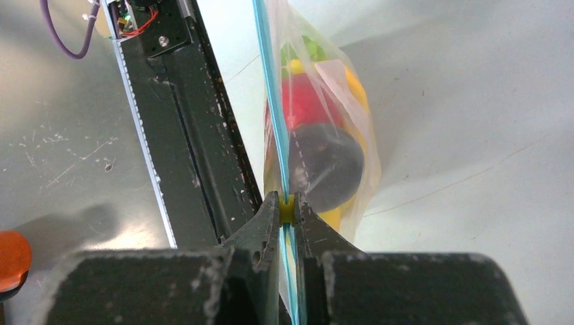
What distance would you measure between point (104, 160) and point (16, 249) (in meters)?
0.170

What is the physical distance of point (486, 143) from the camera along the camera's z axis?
351mm

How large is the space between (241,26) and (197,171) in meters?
0.214

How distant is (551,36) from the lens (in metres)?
0.350

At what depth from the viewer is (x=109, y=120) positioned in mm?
427

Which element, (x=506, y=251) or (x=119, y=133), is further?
(x=119, y=133)

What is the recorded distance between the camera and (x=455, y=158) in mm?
355

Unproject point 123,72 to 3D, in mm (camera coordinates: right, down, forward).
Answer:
(-248, -137, 432)

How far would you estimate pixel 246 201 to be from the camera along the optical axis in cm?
38.9

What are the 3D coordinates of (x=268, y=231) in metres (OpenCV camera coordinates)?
(-0.007, 0.021, 0.092)

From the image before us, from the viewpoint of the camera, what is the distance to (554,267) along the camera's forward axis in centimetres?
32.9

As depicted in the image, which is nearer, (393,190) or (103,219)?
(393,190)

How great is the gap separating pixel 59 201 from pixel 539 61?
67.4cm

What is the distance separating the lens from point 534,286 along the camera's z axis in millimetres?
330

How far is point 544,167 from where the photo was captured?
0.339 m

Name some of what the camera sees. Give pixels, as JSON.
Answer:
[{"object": "light blue zipper strip", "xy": [273, 101]}]

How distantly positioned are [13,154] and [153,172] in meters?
0.240

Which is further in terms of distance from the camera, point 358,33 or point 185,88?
point 185,88
